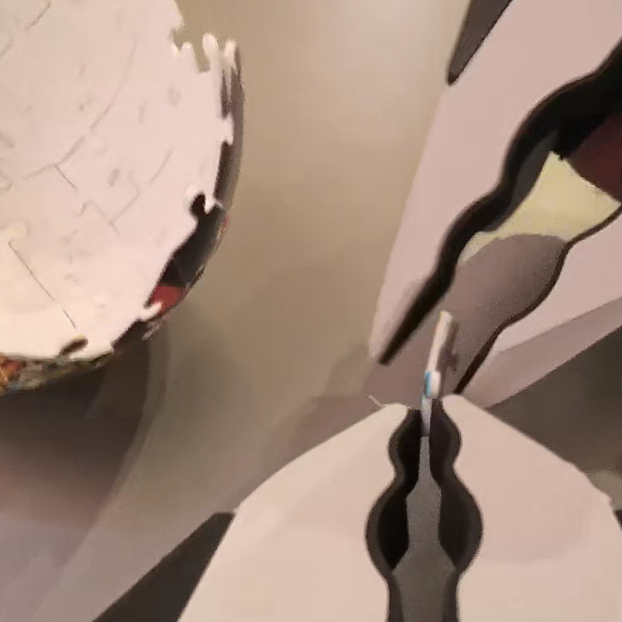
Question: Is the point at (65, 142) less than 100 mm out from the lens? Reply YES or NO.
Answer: NO.

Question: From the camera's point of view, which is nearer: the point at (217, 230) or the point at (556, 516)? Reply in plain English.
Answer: The closer one is the point at (556, 516).

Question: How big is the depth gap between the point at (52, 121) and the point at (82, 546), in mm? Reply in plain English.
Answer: The point at (52, 121) is farther by 58 mm.

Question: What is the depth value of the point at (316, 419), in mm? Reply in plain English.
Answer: The camera is 193 mm from the point at (316, 419).

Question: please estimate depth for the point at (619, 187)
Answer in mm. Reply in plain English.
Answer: It's about 192 mm away.

